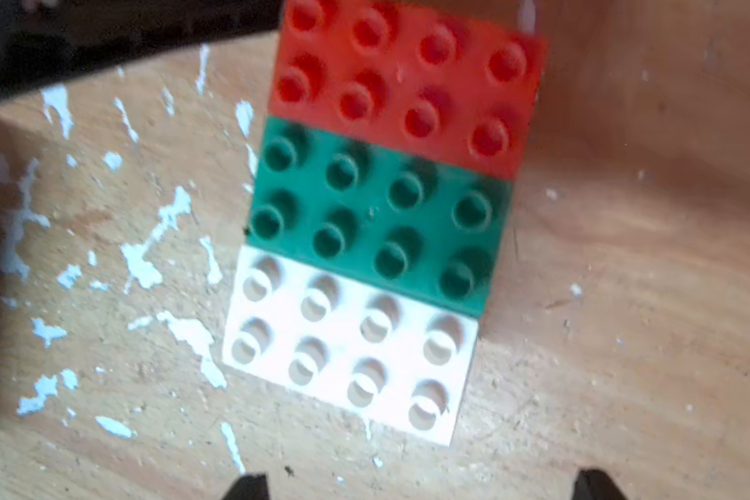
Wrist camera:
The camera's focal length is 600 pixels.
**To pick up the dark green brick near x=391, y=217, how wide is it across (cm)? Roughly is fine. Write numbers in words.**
three centimetres

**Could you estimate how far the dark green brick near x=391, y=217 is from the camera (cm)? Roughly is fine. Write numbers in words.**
fourteen centimetres

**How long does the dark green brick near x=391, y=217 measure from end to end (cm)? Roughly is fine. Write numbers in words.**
six centimetres

